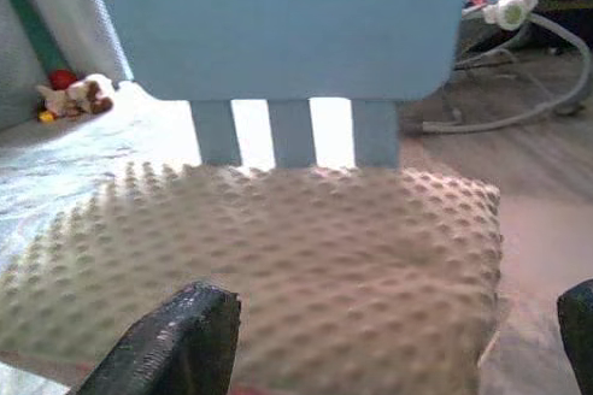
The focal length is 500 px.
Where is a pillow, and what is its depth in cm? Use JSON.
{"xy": [363, 270], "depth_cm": 37.3}
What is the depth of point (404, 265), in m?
0.385
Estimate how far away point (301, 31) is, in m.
0.465
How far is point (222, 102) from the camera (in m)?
0.528
